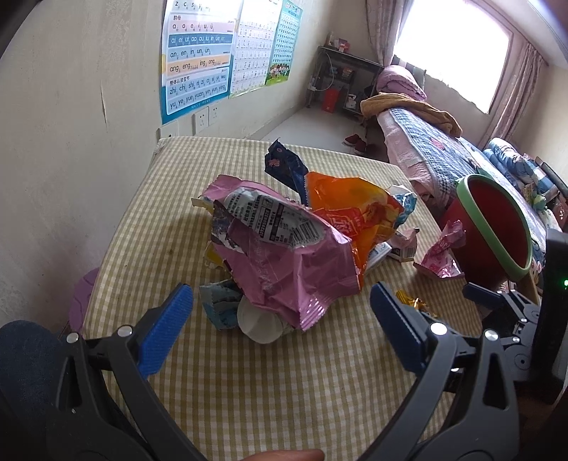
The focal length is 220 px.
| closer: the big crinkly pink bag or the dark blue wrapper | big crinkly pink bag |
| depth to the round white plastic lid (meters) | 0.147 |
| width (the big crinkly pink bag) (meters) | 0.074 |
